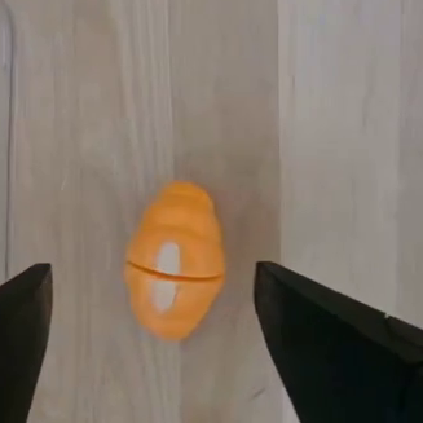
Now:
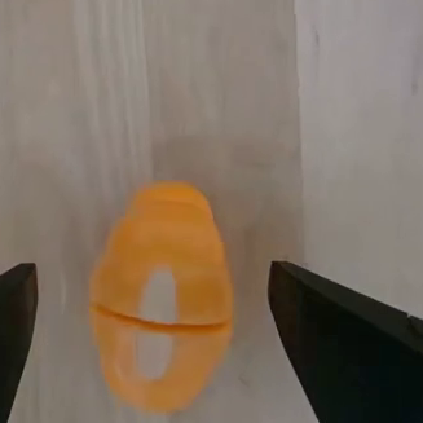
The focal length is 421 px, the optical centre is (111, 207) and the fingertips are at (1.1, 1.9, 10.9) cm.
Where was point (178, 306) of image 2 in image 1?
[181, 263]
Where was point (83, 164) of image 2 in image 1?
[125, 169]
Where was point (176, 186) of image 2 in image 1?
[188, 185]
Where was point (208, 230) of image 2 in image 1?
[208, 216]
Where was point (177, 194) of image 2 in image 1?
[189, 191]
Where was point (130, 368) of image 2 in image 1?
[149, 304]
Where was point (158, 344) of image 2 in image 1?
[168, 289]
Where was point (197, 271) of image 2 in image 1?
[197, 241]
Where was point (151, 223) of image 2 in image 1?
[169, 209]
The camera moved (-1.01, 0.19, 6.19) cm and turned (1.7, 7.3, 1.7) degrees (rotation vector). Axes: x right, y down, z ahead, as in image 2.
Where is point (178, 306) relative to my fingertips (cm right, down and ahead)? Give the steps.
Match in image 1: (181, 263)
Lens distortion: small
Corrected for the turn = (181, 263) rotated by (-1.7, -7.3, -1.7) degrees = (129, 274)
Disparity in x = 129 - 178 = -49 px
Pixels from centre = 129 - 111 = 18 px
Depth = (focal length * move right - pixels from centre * move ahead) / disparity = (421 * (-1.01) - 18 * 6.19) / (-49) = (-425.21 - 111.42) / (-49) = -536.63 / (-49) = 11.0 cm
Right of the camera = (x - centre x) * depth / focal length = (178 - 111) * 11.0 / 421 = 1.8 cm
Down from the camera = (y - centre y) * depth / focal length = (306 - 207) * 11.0 / 421 = 2.6 cm
Offset = (right, down, depth) - fingertips = (1.8, 2.6, 11.0) - (1.1, 1.9, 10.9) = (0.7, 0.7, 0.1) cm
Is that point where the fingertips would close? yes
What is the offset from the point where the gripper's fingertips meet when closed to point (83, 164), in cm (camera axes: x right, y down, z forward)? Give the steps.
Match in image 1: (125, 169)
Lens distortion: small
Corrected for the turn = (125, 169) rotated by (-1.7, -7.3, -1.7) degrees = (70, 182)
Disparity in y = 182 - 164 = 18 px
Pixels from centre = 182 - 207 = -25 px
Depth = (focal length * move down - pixels from centre * move ahead) / disparity = (421 * 0.19 - (-25) * 6.19) / 18 = (79.99 - (-154.75)) / 18 = 234.74 / 18 = 13.0 cm
Right of the camera = (x - centre x) * depth / focal length = (83 - 111) * 13.0 / 421 = -0.9 cm
Down from the camera = (y - centre y) * depth / focal length = (164 - 207) * 13.0 / 421 = -1.3 cm
Offset = (right, down, depth) - fingertips = (-0.9, -1.3, 13.0) - (1.1, 1.9, 10.9) = (-2.0, -3.2, 2.1) cm
Is that point where the fingertips would close? no
